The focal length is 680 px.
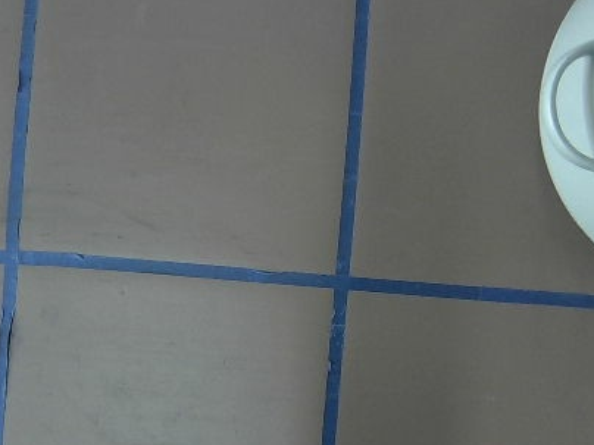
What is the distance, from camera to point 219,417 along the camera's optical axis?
484mm

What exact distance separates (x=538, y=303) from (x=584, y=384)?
65 millimetres

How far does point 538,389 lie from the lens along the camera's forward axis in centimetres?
48.9

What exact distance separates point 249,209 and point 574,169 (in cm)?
21.2

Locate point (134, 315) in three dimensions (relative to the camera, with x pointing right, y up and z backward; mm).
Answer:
(-117, -67, -483)

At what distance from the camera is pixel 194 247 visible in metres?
0.485

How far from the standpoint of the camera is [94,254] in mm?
483

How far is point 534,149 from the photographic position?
49.1 centimetres

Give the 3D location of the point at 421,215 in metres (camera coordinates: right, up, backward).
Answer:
(0.088, 0.005, -0.488)

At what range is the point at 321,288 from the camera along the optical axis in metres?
0.486

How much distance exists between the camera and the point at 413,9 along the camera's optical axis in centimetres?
49.1

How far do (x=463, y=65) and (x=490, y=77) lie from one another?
20mm

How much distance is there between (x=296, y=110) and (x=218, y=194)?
0.082 m

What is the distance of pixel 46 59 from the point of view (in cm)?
48.4

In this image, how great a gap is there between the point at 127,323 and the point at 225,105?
0.173 metres

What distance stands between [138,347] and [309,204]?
0.160 meters

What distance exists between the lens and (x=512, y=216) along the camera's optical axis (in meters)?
0.490

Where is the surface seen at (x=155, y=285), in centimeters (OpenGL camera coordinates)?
(-10.2, -4.6, -48.4)
